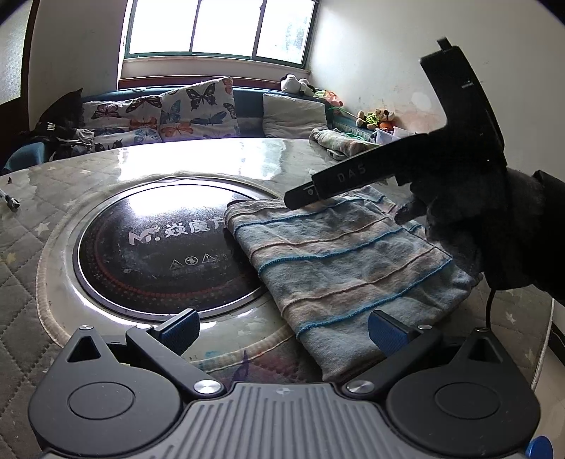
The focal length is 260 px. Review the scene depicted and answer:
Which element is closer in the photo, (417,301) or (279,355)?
(279,355)

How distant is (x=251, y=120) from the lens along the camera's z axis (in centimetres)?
195.9

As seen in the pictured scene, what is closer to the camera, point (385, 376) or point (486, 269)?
point (385, 376)

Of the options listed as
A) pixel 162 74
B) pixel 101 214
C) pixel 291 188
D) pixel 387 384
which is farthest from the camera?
pixel 162 74

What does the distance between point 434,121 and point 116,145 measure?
2.25m

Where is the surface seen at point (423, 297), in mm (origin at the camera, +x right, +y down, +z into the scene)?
(126, 45, 212)

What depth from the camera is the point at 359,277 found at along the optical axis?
0.732ft

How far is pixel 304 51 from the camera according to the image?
2568 mm

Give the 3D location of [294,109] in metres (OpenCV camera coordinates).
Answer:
(0.079, -1.160, 1.993)

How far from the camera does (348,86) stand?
7.439ft

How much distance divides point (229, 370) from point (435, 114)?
2.18 m

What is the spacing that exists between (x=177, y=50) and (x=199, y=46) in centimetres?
24.0

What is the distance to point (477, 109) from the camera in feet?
0.36

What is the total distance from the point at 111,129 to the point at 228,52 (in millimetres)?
1708

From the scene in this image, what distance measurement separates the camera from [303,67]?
2.69 m

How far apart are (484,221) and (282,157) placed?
423mm

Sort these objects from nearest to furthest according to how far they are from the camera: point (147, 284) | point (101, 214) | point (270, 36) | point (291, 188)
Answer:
point (147, 284) < point (101, 214) < point (291, 188) < point (270, 36)

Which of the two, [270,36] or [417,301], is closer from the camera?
[417,301]

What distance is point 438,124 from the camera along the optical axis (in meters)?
1.61

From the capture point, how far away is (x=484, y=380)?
0.05m

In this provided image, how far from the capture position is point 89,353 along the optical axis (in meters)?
0.07

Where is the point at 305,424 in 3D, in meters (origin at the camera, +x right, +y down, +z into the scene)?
(0.004, 0.038, 0.047)

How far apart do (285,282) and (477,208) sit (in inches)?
6.04
